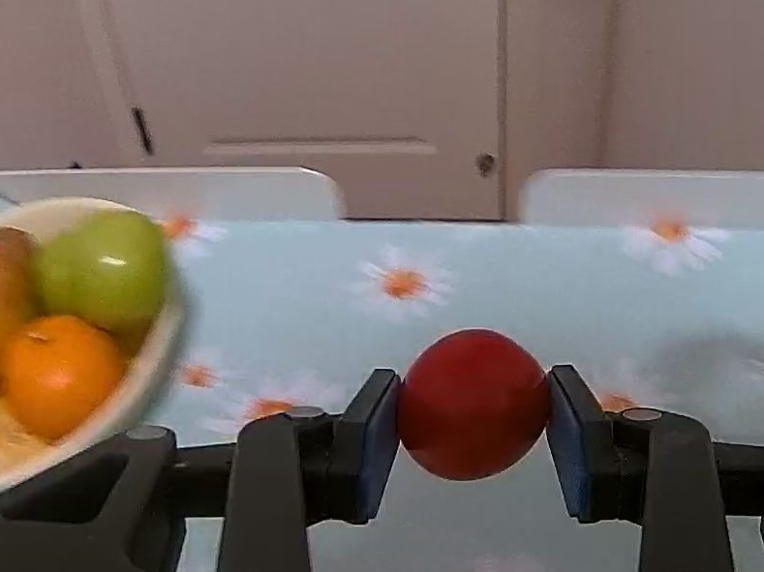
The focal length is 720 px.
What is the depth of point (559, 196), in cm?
39.8
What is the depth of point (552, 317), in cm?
36.1
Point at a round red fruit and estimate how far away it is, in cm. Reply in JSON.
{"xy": [472, 397], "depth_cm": 13.4}
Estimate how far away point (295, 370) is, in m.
0.34
